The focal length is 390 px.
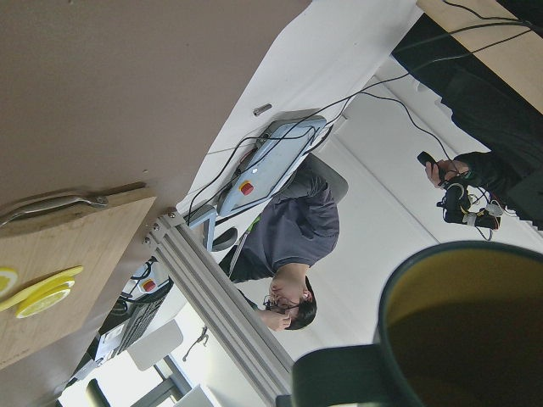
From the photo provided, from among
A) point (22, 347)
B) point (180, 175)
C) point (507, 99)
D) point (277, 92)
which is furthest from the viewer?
point (507, 99)

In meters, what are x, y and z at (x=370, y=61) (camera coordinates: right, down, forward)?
(0.233, -0.343, 0.936)

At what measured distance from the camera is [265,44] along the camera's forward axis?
0.38 meters

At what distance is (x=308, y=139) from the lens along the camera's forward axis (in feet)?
3.21

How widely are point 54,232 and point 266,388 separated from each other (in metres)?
0.30

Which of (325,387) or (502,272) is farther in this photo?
(502,272)

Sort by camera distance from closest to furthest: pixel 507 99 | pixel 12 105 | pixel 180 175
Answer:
pixel 12 105
pixel 180 175
pixel 507 99

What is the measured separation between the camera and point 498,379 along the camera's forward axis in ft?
0.57

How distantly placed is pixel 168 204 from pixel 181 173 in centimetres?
6.0

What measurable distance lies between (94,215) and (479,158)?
118.5cm

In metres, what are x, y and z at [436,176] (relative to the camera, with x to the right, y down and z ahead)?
(0.466, -0.083, 1.118)

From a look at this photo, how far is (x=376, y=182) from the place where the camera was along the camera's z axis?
2.38 meters

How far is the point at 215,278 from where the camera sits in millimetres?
503

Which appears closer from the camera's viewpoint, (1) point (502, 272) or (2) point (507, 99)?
(1) point (502, 272)

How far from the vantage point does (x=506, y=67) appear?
0.77 metres

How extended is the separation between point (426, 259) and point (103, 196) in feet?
1.10

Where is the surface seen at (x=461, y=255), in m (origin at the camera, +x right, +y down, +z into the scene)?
(0.072, 0.019, 0.150)

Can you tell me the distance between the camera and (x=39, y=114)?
0.27 meters

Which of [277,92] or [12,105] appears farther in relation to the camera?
[277,92]

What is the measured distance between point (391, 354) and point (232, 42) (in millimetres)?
303

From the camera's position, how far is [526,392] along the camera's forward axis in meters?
0.16

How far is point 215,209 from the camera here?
921 mm

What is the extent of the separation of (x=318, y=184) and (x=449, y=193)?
2.031ft
